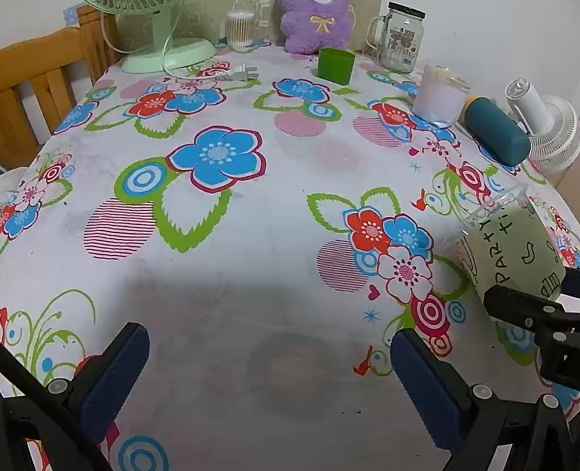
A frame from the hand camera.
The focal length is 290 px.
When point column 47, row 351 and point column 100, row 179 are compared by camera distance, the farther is point column 100, row 179.
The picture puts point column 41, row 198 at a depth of 19 cm.
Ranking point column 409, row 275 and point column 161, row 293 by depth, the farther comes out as point column 409, row 275.
